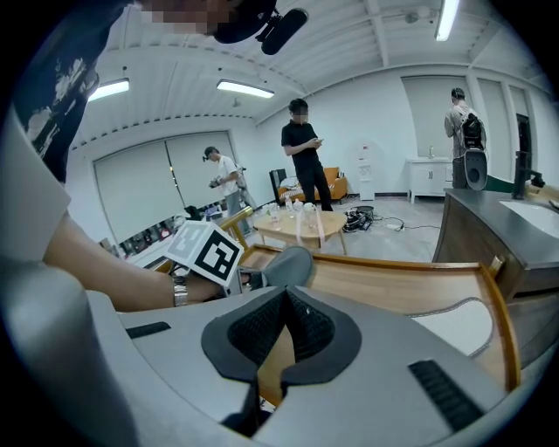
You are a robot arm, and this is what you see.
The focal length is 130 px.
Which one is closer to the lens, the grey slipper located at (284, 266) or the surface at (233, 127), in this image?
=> I'd say the grey slipper located at (284, 266).
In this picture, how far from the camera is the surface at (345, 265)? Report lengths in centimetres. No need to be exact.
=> Approximately 29 centimetres.
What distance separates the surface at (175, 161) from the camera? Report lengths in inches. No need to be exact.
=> 91 inches or so.
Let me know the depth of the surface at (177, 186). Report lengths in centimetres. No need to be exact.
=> 244 centimetres, roughly.
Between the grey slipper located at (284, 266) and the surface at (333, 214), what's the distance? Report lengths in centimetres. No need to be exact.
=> Close to 98 centimetres.
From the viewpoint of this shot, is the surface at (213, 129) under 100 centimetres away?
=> no
